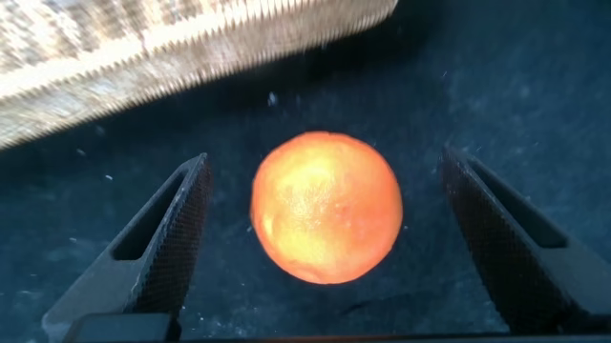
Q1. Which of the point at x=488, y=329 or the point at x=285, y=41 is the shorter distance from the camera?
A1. The point at x=285, y=41.

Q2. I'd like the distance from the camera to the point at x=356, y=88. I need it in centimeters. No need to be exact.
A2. It's 19 cm away.

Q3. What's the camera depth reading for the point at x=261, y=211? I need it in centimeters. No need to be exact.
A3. That's 13 cm.

